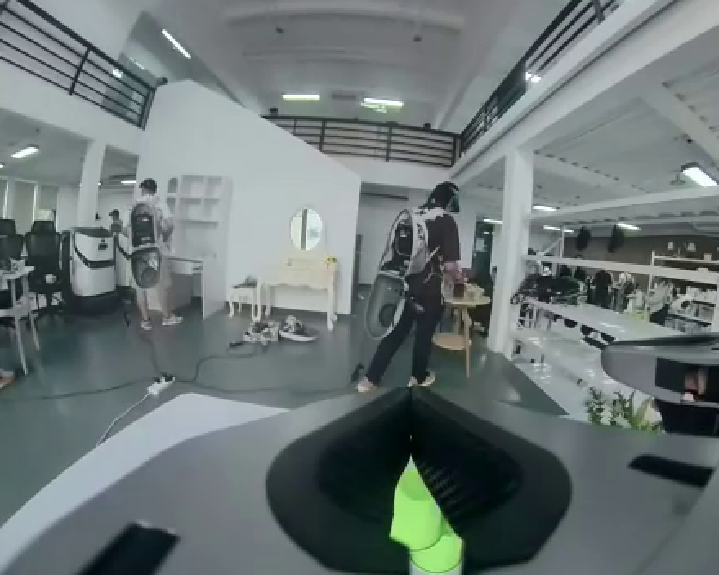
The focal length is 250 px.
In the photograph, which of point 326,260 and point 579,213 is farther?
point 326,260

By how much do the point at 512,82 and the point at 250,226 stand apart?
14.332 feet

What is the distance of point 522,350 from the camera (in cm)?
290.3

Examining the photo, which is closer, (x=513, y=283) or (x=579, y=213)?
(x=579, y=213)

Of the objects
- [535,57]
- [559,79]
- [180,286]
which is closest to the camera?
[559,79]

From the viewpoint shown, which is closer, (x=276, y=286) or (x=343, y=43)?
(x=276, y=286)

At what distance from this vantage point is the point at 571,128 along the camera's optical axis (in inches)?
58.12

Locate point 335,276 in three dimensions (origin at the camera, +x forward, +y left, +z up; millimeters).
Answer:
(3546, 338, 149)

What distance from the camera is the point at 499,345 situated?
265.4 cm

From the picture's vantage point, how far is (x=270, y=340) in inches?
106.98

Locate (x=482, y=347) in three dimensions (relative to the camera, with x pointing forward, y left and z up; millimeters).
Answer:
(2822, -1509, -777)

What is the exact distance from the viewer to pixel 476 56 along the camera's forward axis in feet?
11.137

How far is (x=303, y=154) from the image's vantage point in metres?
3.338

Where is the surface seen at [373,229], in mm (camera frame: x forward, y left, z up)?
(5907, -316, 1408)

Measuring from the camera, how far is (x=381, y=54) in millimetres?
4835

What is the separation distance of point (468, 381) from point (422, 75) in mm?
7740

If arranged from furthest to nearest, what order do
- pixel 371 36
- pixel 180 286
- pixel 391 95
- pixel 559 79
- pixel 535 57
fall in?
pixel 391 95, pixel 371 36, pixel 180 286, pixel 535 57, pixel 559 79

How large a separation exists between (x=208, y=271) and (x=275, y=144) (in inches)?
79.94

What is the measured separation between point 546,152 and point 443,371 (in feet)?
10.756

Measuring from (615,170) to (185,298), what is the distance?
6971 mm

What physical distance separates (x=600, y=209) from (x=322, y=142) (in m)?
5.090

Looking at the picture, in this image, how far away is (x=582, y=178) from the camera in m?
2.648

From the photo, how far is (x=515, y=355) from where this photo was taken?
2.900 metres
